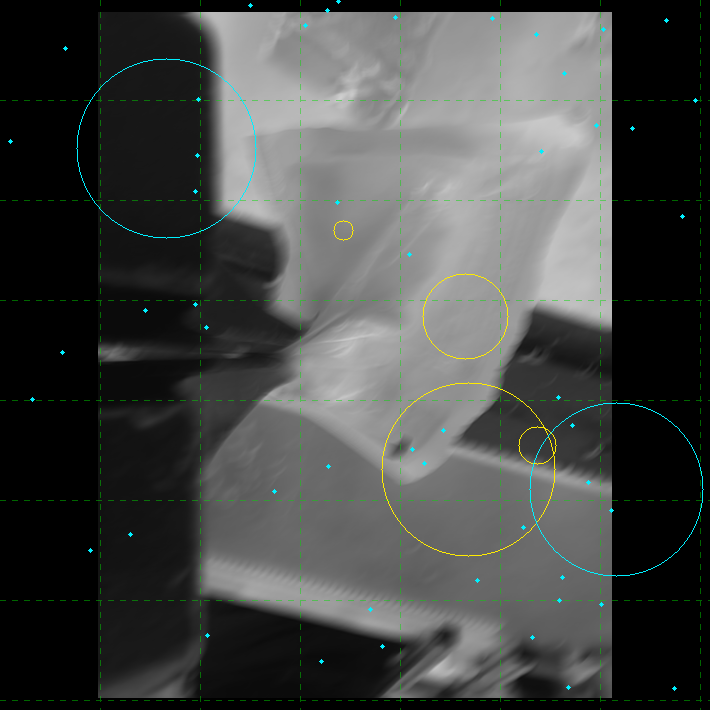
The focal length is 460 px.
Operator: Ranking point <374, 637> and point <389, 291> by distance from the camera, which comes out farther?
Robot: Point <374, 637>
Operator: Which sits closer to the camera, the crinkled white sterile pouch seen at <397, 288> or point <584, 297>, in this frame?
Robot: The crinkled white sterile pouch seen at <397, 288>
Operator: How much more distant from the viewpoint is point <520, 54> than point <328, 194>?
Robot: 104 millimeters
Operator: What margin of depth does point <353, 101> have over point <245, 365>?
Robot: 165 millimeters
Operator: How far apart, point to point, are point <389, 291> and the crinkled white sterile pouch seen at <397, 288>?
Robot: 2 millimeters
